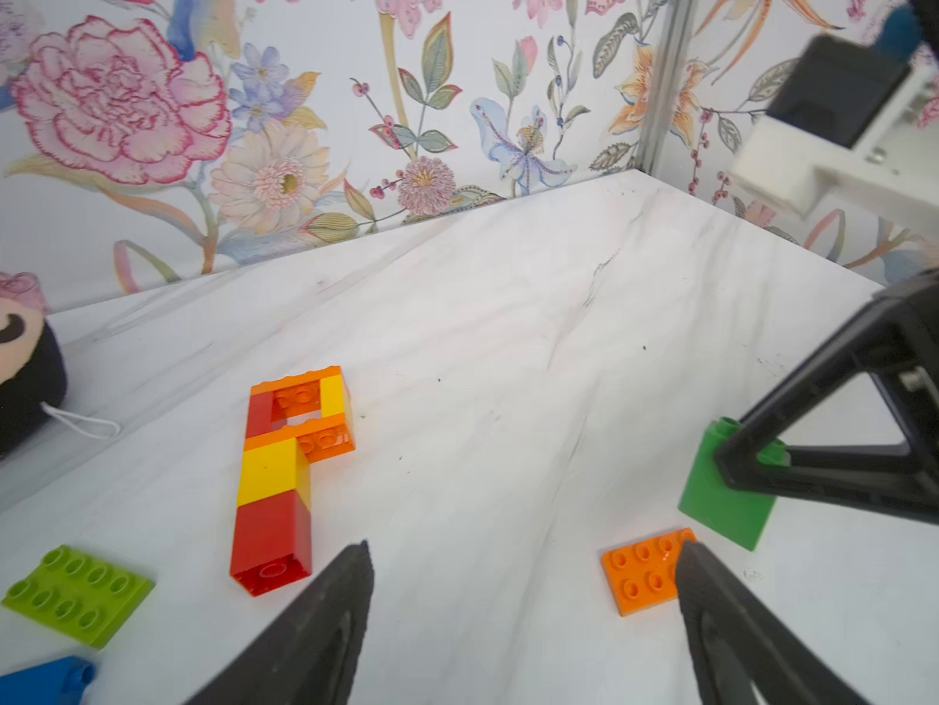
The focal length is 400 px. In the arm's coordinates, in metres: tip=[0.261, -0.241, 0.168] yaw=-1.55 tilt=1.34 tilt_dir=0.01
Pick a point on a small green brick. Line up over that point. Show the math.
Small green brick: pixel (78, 593)
Spot straight below the gripper: below the image
Gap right in the image ~ -0.238 m
Gap up in the image ~ 0.042 m
Image right, in the arm's axes = (cos(yaw), sin(yaw)) = (cos(-1.55), sin(-1.55)) = (0.021, -1.000)
Image up, in the arm's axes = (-sin(yaw), cos(yaw)) = (1.000, 0.021)
Move = gap right * image right + gap up * image up = -0.238 * (0.021, -1.000) + 0.042 * (1.000, 0.021) = (0.037, 0.239) m
Goal = tip + move = (0.261, -0.241) + (0.037, 0.239) = (0.298, -0.002) m
Length of the move = sqrt(0.037**2 + 0.239**2) = 0.242 m
Lined up before moving (within 0.02 m)? 0.242 >= 0.02, so no
